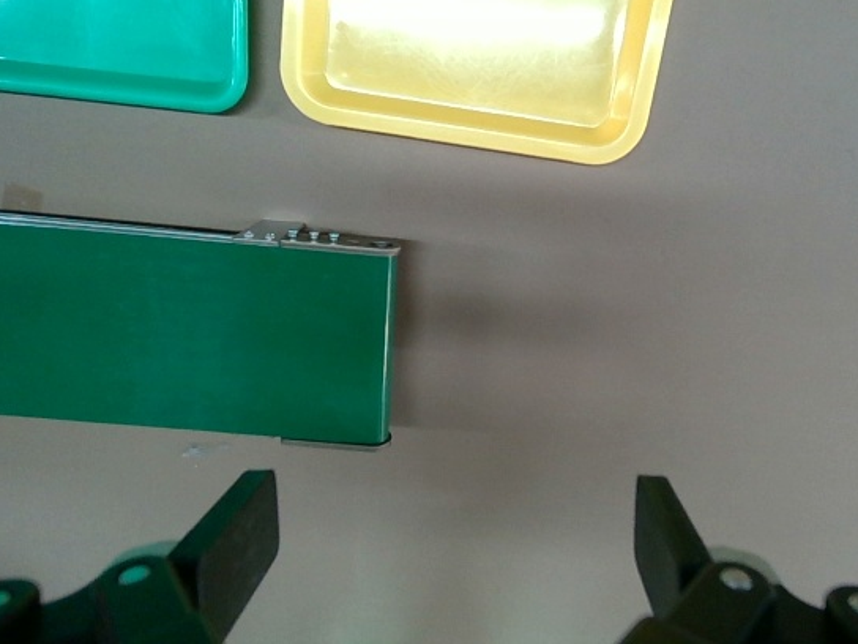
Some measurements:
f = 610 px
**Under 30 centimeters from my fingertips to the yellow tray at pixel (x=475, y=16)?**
no

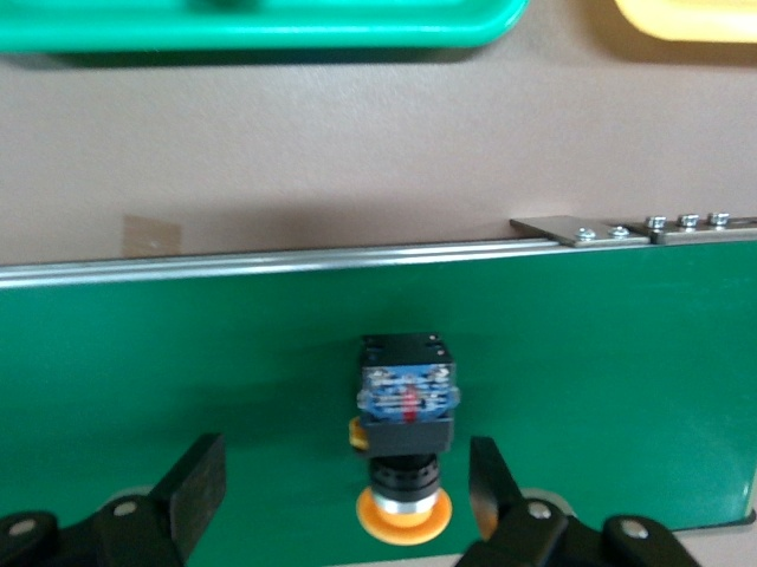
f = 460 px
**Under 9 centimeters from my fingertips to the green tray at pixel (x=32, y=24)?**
no

